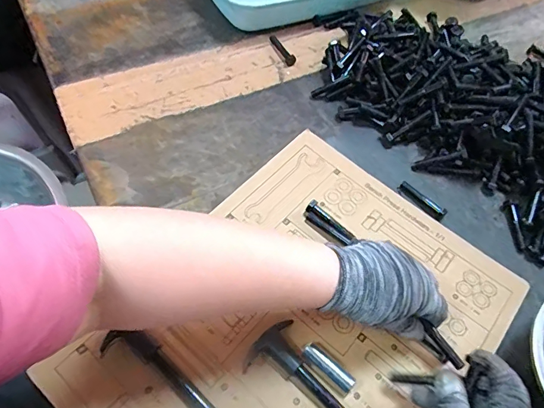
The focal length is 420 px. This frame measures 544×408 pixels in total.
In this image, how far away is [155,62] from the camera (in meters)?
0.60

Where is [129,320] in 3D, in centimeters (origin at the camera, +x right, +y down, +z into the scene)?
(-9.3, 7.6, 27.6)

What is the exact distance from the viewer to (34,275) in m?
0.21

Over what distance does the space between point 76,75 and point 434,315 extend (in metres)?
0.53

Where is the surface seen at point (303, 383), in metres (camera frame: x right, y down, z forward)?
(0.027, 0.157, 0.369)

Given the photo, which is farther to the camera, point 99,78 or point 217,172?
point 99,78

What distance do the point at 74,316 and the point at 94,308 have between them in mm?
25

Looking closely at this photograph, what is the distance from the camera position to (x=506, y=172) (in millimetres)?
508

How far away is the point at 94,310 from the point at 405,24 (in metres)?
0.55

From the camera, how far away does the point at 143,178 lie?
1.569 feet

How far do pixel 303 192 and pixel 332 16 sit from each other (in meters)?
0.35

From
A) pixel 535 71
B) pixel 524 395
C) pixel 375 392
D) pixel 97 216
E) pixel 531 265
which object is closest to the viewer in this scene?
pixel 97 216

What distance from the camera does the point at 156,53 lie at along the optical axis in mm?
605

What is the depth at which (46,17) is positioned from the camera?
2.045 ft

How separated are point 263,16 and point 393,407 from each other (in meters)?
0.53

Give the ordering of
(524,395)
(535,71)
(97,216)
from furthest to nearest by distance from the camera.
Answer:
(535,71)
(524,395)
(97,216)

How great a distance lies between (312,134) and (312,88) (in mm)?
96

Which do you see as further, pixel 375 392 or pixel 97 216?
pixel 375 392

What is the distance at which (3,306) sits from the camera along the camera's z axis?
193 mm

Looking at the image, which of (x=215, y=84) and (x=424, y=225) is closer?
(x=424, y=225)

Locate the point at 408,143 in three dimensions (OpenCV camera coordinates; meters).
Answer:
(0.175, -0.078, 0.543)

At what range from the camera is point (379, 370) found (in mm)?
381

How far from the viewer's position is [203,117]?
54.1cm
